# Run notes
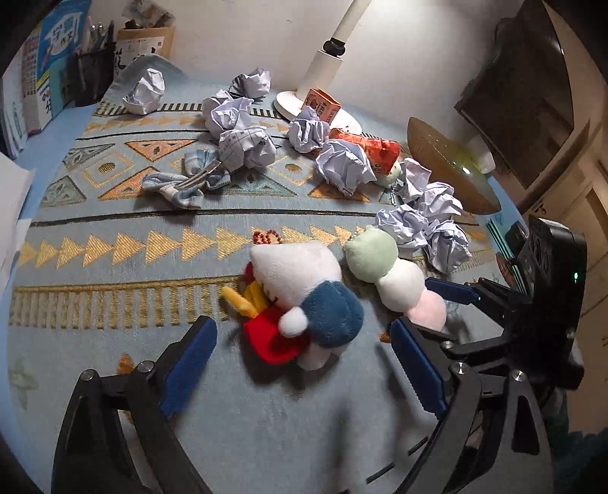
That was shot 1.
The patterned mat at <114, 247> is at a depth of 12.7 centimeters.
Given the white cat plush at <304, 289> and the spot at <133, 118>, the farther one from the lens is the spot at <133, 118>.
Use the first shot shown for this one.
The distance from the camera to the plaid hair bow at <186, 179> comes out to 16.4 centimeters.
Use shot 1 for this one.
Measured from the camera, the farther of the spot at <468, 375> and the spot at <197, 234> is the spot at <197, 234>.
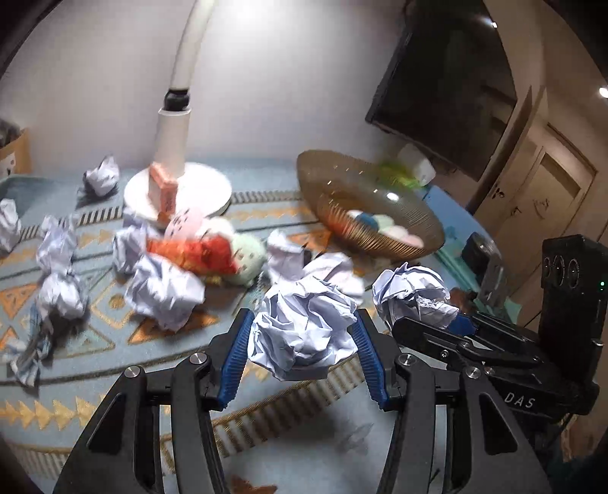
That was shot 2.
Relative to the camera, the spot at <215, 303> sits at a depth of 20.2 centimeters.
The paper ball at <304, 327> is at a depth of 9.8 centimeters.
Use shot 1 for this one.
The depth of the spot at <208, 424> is 9.7 centimeters.
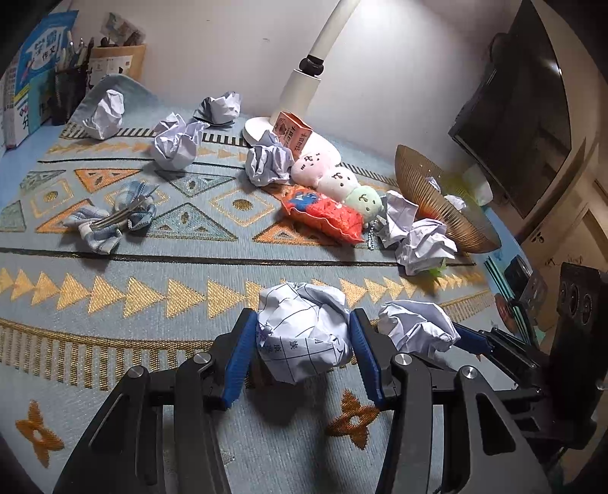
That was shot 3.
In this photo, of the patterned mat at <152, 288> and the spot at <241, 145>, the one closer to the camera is the patterned mat at <152, 288>.
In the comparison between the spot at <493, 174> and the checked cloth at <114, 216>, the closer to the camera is the checked cloth at <114, 216>.
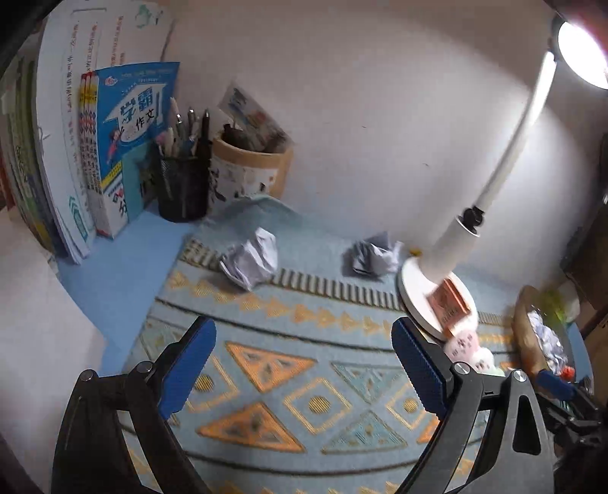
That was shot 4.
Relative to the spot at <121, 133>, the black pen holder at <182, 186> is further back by 8.7 centimeters.
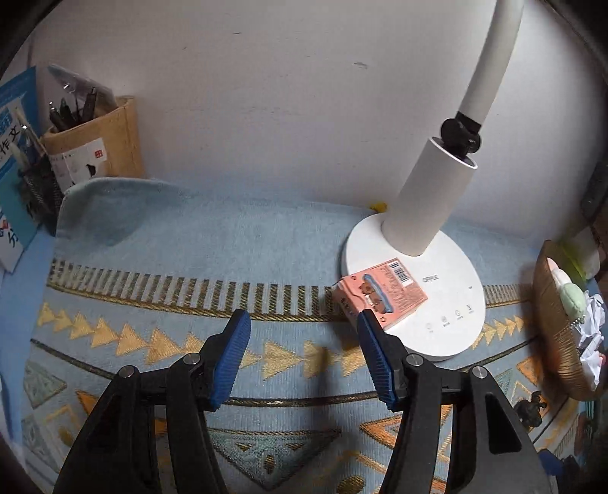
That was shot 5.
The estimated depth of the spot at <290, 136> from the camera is 19.2 centimeters.
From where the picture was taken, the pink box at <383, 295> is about 14.2 centimeters away.
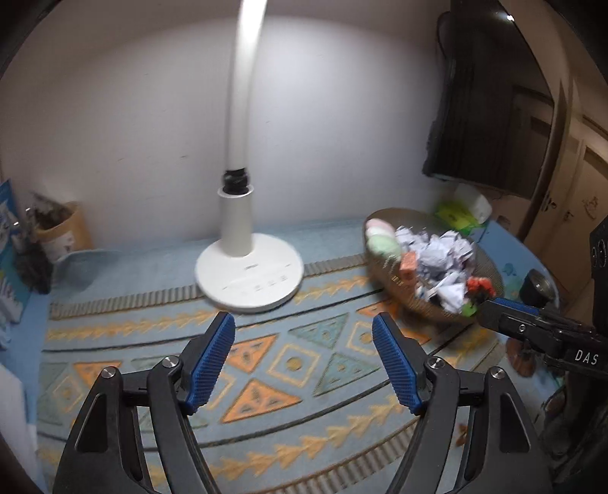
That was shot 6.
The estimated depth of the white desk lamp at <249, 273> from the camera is 31.4 centimeters.
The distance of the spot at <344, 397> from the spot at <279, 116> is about 38.2 centimeters.
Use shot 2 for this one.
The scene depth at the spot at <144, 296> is 14.7 centimeters.
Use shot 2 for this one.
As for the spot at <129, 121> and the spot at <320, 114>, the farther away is the spot at <320, 114>.
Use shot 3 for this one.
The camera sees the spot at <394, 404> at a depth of 6.0 centimeters.
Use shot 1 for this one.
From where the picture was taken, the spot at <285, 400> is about 12.1 centimeters away.
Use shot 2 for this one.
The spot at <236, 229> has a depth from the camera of 28.3 centimeters.
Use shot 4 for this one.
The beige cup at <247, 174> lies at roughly 23.1 centimeters from the camera.
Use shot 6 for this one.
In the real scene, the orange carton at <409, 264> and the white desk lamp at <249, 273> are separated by 20.7 centimeters, point to point.
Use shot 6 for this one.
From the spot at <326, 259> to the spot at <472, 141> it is 38.7 centimeters.
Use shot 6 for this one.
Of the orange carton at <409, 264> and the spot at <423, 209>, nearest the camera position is the orange carton at <409, 264>.
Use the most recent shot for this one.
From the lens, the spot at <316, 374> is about 22.7 centimeters away.
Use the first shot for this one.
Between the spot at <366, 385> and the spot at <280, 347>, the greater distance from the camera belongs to the spot at <366, 385>.
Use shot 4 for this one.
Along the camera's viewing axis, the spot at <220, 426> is 13.6 centimeters out.
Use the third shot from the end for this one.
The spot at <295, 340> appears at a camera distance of 21.4 centimeters.
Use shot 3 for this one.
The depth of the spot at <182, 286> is 13.3 centimeters.
